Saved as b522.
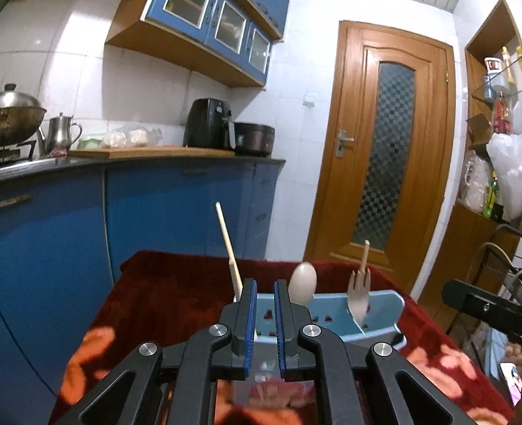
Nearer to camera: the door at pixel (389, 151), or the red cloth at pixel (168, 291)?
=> the red cloth
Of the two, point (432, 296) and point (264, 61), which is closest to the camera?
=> point (432, 296)
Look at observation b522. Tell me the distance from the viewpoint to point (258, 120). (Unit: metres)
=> ~1.573 metres
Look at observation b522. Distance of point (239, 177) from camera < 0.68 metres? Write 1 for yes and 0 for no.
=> 0
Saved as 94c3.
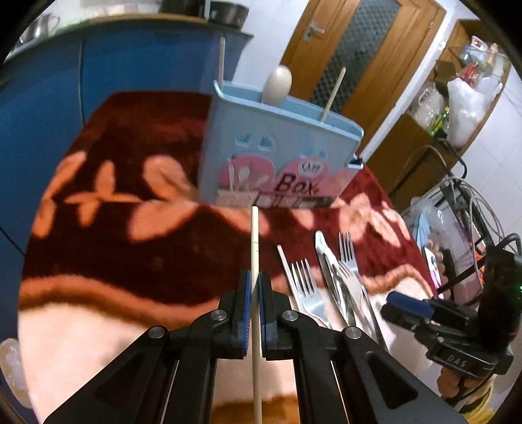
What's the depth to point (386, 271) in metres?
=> ~0.229 metres
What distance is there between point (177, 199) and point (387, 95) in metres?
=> ~1.560 metres
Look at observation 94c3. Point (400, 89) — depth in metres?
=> ~0.909 metres
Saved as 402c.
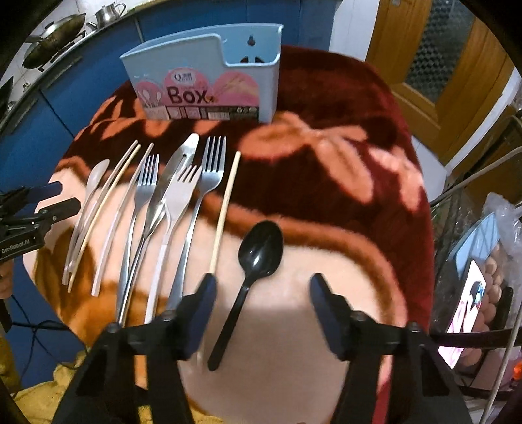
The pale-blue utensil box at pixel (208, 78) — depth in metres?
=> ~0.158 metres
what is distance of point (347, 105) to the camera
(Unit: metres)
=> ~0.218 metres
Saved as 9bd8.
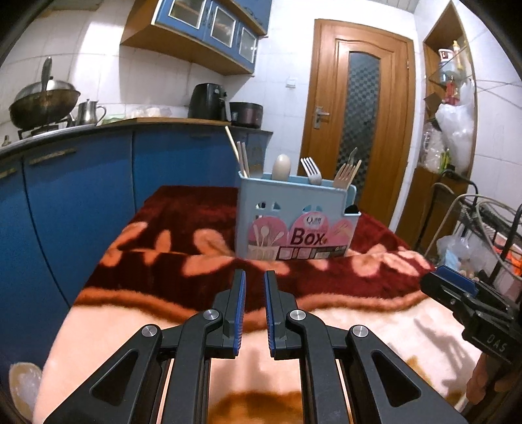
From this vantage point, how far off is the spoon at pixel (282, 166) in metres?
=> ~0.288 metres
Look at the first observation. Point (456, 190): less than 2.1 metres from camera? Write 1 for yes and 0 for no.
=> 1
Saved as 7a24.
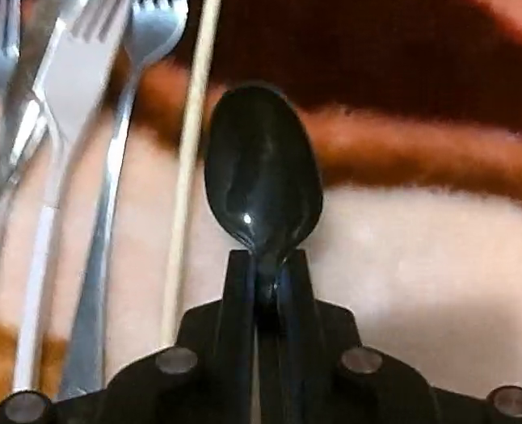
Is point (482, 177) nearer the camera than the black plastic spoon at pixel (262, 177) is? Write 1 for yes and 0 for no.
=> 0
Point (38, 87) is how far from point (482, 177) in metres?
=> ~0.158 metres
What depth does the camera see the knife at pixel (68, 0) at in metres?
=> ~0.172 metres
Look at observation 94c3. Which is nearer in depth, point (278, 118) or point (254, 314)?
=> point (254, 314)
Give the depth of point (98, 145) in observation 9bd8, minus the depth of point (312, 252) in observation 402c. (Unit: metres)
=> 0.267 metres
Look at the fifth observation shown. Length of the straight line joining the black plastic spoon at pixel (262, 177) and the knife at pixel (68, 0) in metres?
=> ~0.121 metres
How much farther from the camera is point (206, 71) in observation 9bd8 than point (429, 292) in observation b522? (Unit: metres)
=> 0.191 metres
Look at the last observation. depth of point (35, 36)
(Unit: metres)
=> ~0.172 metres
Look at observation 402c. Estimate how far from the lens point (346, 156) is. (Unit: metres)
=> ~0.178 metres
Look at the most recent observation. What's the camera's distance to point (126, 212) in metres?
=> ~0.158 metres
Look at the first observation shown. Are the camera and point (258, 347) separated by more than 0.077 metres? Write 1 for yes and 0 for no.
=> 1
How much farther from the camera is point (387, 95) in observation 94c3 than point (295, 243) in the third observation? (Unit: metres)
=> 0.838 metres
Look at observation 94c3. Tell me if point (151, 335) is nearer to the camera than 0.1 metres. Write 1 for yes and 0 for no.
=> 1
